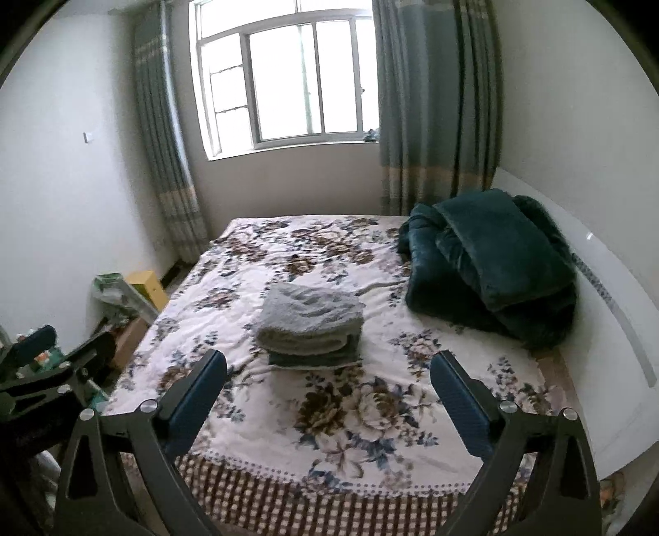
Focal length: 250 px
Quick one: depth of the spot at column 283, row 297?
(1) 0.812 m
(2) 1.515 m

(1) 0.812 m

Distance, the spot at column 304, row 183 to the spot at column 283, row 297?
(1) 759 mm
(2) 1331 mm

(2) 1331 mm

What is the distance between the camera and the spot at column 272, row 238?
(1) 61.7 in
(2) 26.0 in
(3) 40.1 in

(1) 61.7 in

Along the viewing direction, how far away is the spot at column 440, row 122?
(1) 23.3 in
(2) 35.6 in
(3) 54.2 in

(3) 54.2 in

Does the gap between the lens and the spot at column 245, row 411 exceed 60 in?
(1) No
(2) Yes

(1) No

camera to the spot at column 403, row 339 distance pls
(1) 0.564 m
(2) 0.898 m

(2) 0.898 m

